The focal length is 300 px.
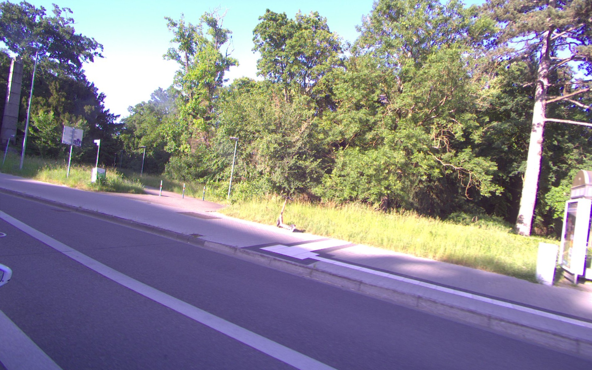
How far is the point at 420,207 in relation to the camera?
3254 cm

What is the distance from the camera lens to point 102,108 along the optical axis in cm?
4115

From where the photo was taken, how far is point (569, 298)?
6.40 m

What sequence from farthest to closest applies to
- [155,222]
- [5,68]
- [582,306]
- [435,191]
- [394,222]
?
1. [5,68]
2. [435,191]
3. [394,222]
4. [155,222]
5. [582,306]

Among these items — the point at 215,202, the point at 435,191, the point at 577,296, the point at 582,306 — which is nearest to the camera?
the point at 582,306

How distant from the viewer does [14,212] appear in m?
8.56

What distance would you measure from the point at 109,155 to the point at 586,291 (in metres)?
48.9

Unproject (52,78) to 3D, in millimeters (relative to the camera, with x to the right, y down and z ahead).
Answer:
(-30101, -13571, 37391)

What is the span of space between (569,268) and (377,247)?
19.0 ft

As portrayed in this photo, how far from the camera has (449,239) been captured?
34.4ft

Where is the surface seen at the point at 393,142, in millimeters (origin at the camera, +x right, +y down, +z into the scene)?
(6315, -3197, 20036)

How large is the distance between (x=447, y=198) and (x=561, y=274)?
23172mm

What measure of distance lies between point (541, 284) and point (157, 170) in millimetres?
47881

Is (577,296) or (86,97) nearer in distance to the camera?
(577,296)

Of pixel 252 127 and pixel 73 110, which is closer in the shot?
pixel 252 127

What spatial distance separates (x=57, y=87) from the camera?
1443 inches

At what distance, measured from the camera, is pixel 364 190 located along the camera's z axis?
63.1ft

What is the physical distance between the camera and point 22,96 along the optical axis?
3538cm

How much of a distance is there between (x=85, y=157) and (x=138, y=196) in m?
25.8

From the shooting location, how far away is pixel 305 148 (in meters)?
24.2

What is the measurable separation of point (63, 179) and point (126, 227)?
509 inches

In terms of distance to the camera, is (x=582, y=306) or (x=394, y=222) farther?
(x=394, y=222)

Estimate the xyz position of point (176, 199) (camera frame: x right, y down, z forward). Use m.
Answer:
(-7.59, 0.36, 19.09)
